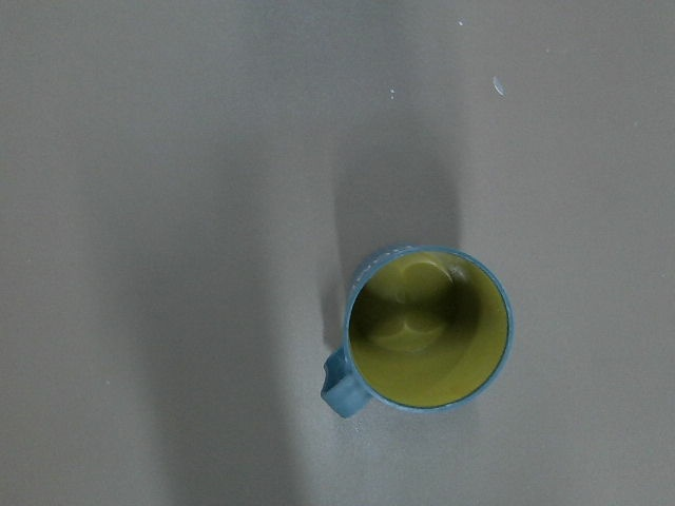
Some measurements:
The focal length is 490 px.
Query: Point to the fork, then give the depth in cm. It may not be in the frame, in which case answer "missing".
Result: missing
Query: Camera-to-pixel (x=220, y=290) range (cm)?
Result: ~33 cm
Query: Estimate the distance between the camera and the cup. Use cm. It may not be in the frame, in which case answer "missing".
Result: ~34 cm
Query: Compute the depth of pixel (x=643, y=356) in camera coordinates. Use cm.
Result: ~34 cm
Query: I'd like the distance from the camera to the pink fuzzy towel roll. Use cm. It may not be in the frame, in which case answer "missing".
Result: missing
